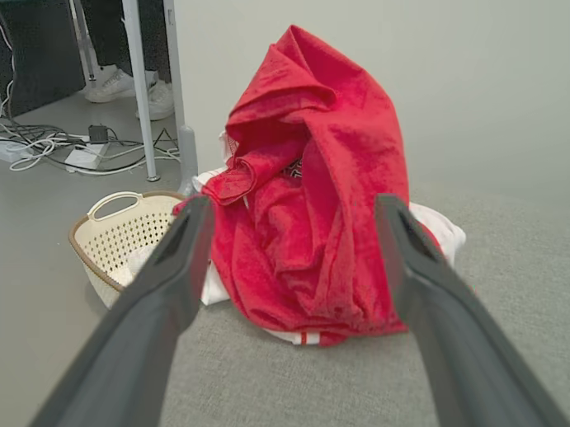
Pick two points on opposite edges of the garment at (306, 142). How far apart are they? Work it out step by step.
True size: about 19.7 cm
Endpoints: (301, 332), (309, 34)
Size in the image = sqrt((309 - 301)^2 + (332 - 34)^2) = 298 px
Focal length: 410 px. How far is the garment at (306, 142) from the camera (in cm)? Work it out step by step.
Distance = focal length * true size / size in the image = 410 * 19.7 / 298 = 27.1 cm
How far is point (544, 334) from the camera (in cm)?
27.0
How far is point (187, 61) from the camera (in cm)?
93.7
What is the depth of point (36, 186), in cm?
118.3
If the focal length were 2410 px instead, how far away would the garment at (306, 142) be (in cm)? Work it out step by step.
Distance = focal length * true size / size in the image = 2410 * 19.7 / 298 = 159.3 cm
